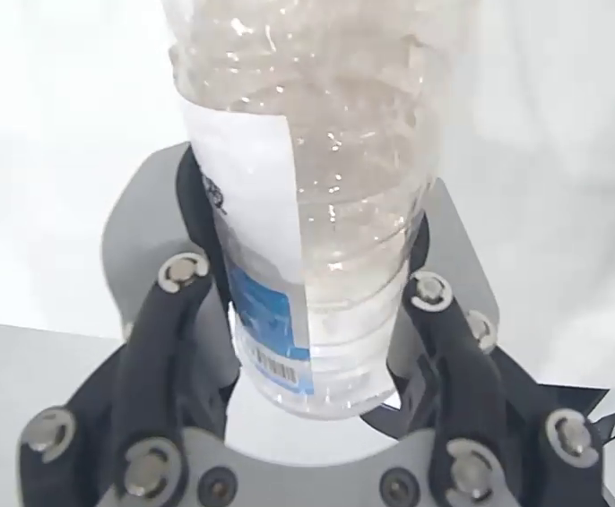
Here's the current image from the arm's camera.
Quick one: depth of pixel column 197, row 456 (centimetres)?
7 centimetres
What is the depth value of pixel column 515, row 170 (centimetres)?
15 centimetres
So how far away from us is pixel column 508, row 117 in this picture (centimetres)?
13 centimetres
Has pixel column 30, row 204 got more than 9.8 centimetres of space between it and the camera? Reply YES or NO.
YES
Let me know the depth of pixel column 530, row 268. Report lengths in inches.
7 inches
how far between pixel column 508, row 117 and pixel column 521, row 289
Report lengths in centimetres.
9 centimetres
